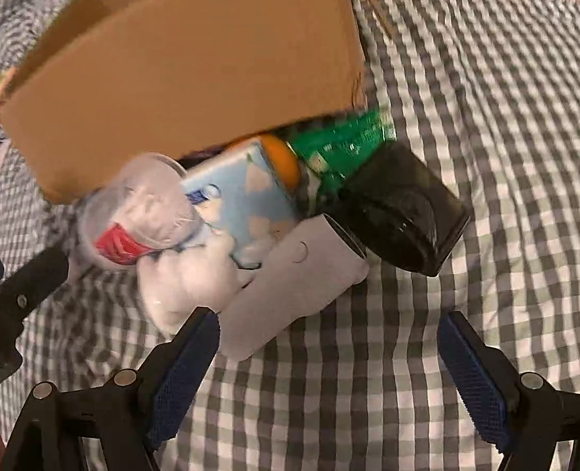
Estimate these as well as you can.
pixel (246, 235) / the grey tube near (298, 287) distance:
4.1 centimeters
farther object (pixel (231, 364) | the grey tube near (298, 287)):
pixel (231, 364)
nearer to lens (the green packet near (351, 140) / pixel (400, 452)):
pixel (400, 452)
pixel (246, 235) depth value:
17.5 centimeters
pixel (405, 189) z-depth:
16.4 centimeters
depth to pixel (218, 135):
17.4 centimeters
